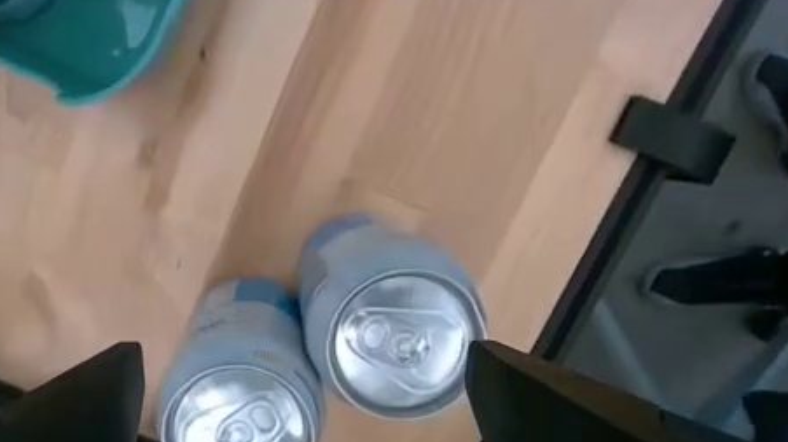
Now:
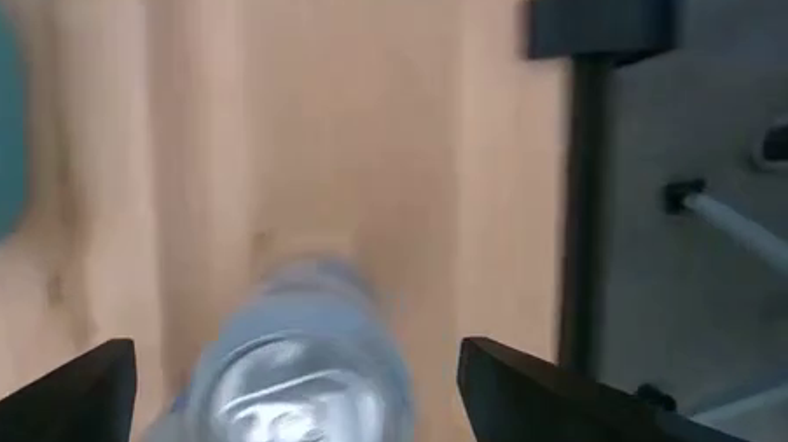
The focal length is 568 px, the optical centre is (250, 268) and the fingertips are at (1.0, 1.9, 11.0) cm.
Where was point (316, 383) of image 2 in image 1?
[435, 318]
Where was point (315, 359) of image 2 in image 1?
[443, 301]
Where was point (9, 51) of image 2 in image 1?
out of view
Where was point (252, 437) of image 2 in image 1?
[369, 339]
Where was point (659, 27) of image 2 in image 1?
[707, 163]
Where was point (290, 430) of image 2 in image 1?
[398, 345]
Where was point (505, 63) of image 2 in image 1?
[594, 135]
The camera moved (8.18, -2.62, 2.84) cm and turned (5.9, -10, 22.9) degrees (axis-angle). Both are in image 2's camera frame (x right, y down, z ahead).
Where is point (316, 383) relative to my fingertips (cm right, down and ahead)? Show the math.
In image 1: (435, 318)
Lens distortion: small
Without the rotation = (435, 318) rotated by (-5.9, 10, -22.9) degrees = (570, 279)
Shift in x = 570 - 316 = 254 px
Pixels from centre = 570 - 250 = 320 px
Depth = (focal length × move right - pixels from centre × move ahead) / shift = (568 × 8.18 - 320 × 2.84) / 254 = (4646.24 - 908.8) / 254 = 3737.44 / 254 = 14.7 cm
Right of the camera = (x - centre x) × depth / focal length = (316 - 250) × 14.7 / 568 = 1.7 cm
Down from the camera = (y - centre y) × depth / focal length = (383 - 268) × 14.7 / 568 = 3.0 cm
From the fingertips = (right, down, depth) - fingertips = (1.7, 3.0, 14.7) - (1.0, 1.9, 11.0) = (0.7, 1.1, 3.7) cm
If I closed now, would that point be between the fingertips? no
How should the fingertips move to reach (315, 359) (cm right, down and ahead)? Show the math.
In image 1: (443, 301)
Lens distortion: small
Without the rotation = (443, 301) rotated by (-5.9, 10, -22.9) degrees = (570, 258)
Shift in x = 570 - 315 = 255 px
Pixels from centre = 570 - 250 = 320 px
Depth = (focal length × move right - pixels from centre × move ahead) / shift = (568 × 8.18 - 320 × 2.84) / 255 = (4646.24 - 908.8) / 255 = 3737.44 / 255 = 14.7 cm
Right of the camera = (x - centre x) × depth / focal length = (315 - 250) × 14.7 / 568 = 1.7 cm
Down from the camera = (y - centre y) × depth / focal length = (359 - 268) × 14.7 / 568 = 2.4 cm
From the fingertips = (right, down, depth) - fingertips = (1.7, 2.4, 14.7) - (1.0, 1.9, 11.0) = (0.7, 0.5, 3.7) cm
If I closed now, would that point be between the fingertips? no
